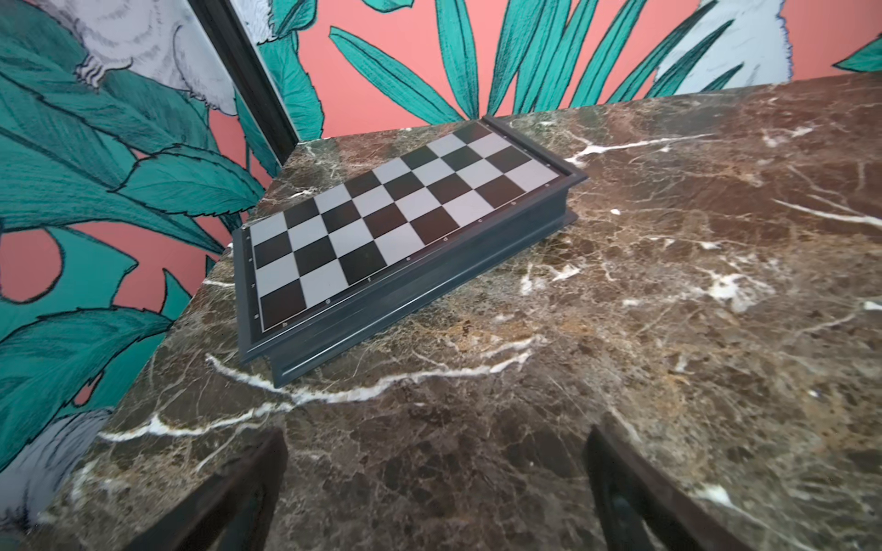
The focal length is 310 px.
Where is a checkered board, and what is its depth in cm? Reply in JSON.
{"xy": [359, 228], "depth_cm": 23.6}
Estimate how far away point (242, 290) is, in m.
0.21
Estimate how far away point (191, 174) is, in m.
0.34
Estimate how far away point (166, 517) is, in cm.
6.3
